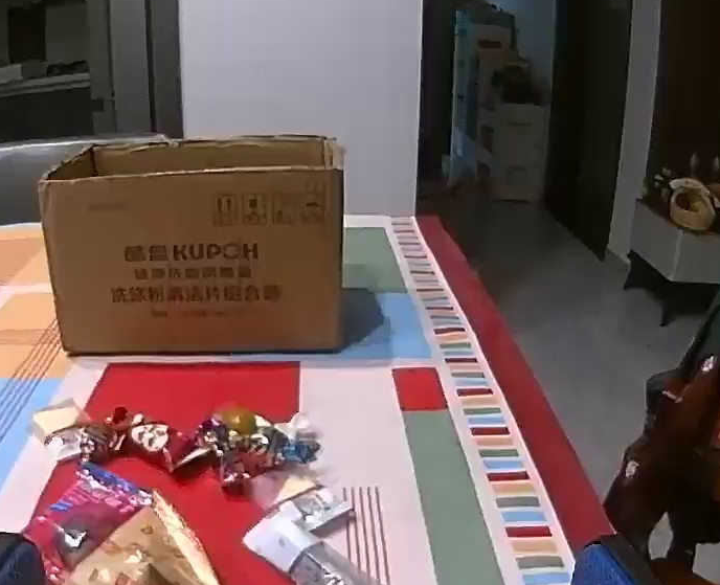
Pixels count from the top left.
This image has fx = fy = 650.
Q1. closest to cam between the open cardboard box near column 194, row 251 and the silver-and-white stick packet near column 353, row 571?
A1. It's the silver-and-white stick packet.

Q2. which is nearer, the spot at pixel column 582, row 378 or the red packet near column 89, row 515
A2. The red packet near column 89, row 515 is closest.

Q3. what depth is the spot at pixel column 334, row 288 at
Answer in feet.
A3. Its depth is about 1.6 ft.

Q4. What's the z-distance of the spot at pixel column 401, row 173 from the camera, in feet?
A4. 5.4 ft or so.

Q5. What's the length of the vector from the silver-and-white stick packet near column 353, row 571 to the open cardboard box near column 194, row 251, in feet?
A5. It's about 0.9 ft.

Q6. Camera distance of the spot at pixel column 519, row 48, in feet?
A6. Maybe 12.8 ft.

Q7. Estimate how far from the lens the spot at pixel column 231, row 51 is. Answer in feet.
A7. Roughly 4.8 ft.

